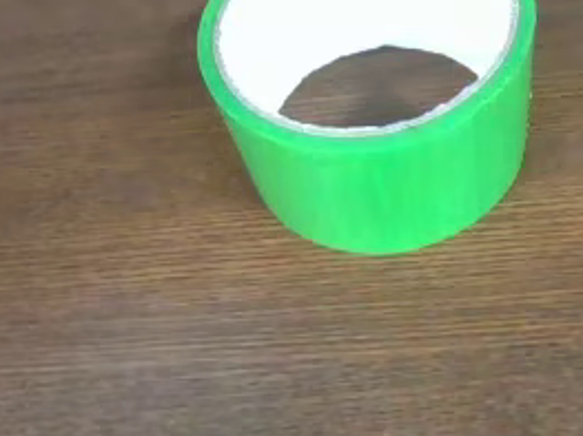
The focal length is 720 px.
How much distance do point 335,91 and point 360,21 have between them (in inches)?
0.95

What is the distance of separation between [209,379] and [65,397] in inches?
1.65

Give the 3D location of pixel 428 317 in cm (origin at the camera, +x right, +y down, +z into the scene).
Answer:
(3.8, 2.8, 19.5)

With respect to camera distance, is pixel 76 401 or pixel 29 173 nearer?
pixel 76 401

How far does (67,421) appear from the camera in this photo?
204mm

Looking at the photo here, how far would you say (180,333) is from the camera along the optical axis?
0.211 metres

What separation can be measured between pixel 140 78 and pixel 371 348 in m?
0.136

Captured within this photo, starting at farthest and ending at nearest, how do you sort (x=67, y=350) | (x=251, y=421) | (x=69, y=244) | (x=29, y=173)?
(x=29, y=173), (x=69, y=244), (x=67, y=350), (x=251, y=421)

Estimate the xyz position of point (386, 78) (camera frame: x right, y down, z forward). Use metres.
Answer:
(0.033, -0.047, 0.245)

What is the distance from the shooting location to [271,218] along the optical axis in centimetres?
22.6

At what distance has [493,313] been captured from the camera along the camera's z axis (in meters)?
0.192

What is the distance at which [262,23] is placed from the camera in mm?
218

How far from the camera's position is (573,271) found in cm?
19.3

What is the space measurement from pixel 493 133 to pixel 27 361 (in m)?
0.147

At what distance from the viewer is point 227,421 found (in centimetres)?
19.3

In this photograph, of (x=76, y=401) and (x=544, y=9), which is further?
(x=544, y=9)

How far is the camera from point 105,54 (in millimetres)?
282

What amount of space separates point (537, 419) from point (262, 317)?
8.1cm

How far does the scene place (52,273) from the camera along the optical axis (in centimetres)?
23.3

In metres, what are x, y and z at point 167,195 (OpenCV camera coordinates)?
(-0.039, -0.007, 0.239)

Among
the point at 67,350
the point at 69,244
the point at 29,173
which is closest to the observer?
the point at 67,350

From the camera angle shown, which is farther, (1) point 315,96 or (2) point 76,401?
(1) point 315,96
